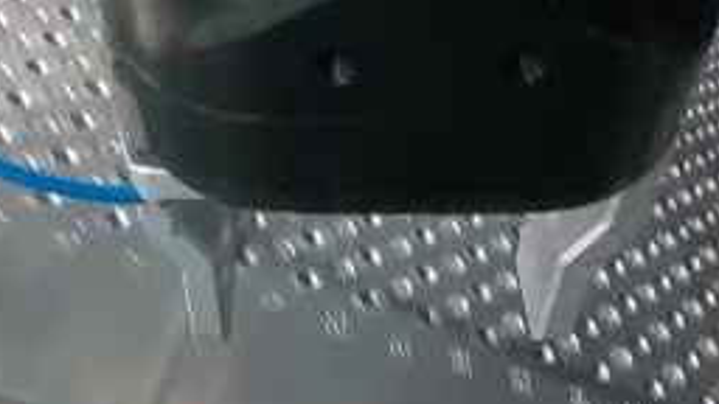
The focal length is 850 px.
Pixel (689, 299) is 0.0 cm above the table.
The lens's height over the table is 16.9 cm.
